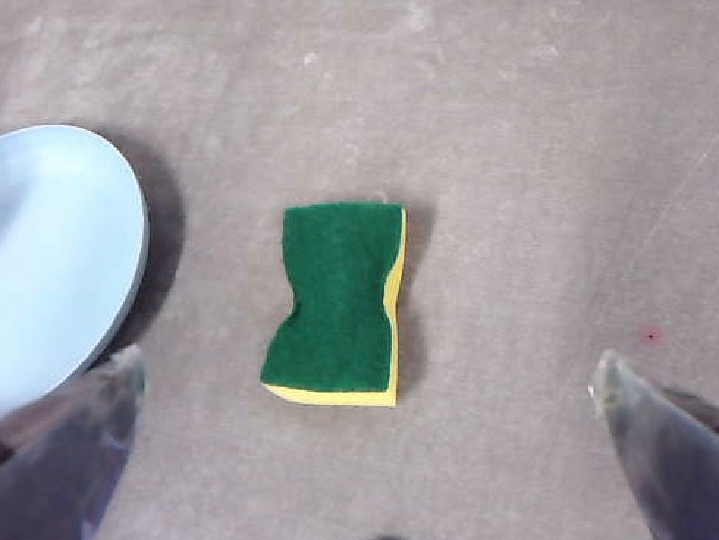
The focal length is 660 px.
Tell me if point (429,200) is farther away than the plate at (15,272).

no

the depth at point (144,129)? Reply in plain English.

It's about 46.3 centimeters away.

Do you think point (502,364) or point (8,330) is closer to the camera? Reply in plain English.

Point (502,364) is nearer.

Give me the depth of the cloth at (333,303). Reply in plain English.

The depth is 33.6 centimeters.

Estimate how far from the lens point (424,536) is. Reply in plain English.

It's about 31.7 centimeters away.

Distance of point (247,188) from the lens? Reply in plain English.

Maybe 41.9 centimeters.

